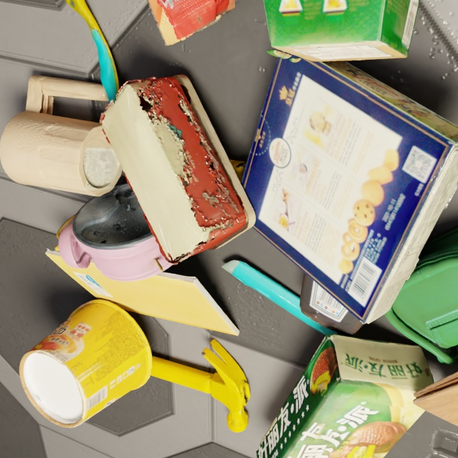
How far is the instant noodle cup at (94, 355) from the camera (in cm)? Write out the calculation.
Opposite edges: (27, 398), (140, 327)
Real span parallel to the image plane ≈ 16.9 cm
Apparent span = √((140 - 27)² + (398 - 327)²) = 133 px
Focal length ≈ 600 px
Distance from the camera = focal length × real span / apparent span = 600 × 16.9 / 133 = 76.2 cm
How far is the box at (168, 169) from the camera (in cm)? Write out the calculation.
Opposite edges: (135, 81), (216, 248)
Real span parallel to the image plane ≈ 17.9 cm
Apparent span = √((216 - 135)² + (248 - 81)²) = 186 px
Distance from the camera = focal length × real span / apparent span = 600 × 17.9 / 186 = 57.7 cm
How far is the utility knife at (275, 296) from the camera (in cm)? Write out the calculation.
Opposite edges: (227, 262), (336, 333)
Real span parallel to the image plane ≈ 14.8 cm
Apparent span = √((336 - 227)² + (333 - 262)²) = 130 px
Distance from the camera = focal length × real span / apparent span = 600 × 14.8 / 130 = 68.3 cm
